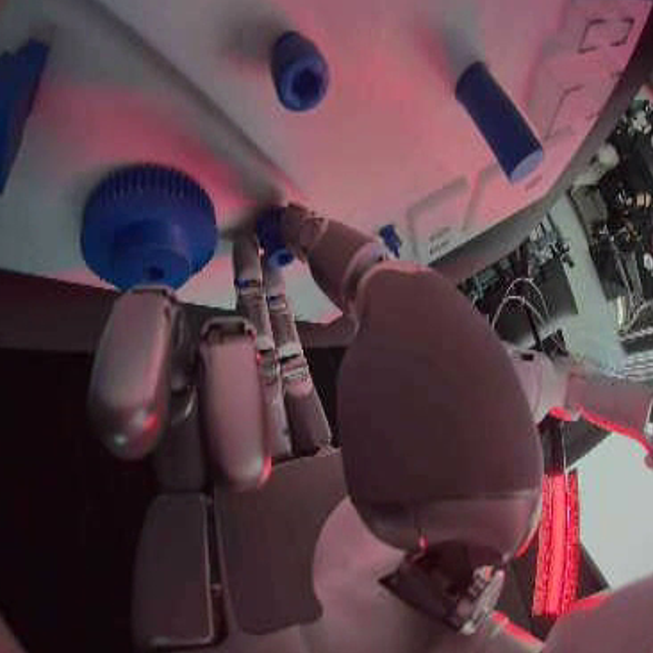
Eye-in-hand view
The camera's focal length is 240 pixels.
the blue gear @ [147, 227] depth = 0.072 meters.
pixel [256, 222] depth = 0.125 meters.
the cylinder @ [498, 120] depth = 0.060 meters.
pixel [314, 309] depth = 0.301 meters.
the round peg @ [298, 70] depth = 0.043 meters.
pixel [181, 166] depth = 0.076 meters.
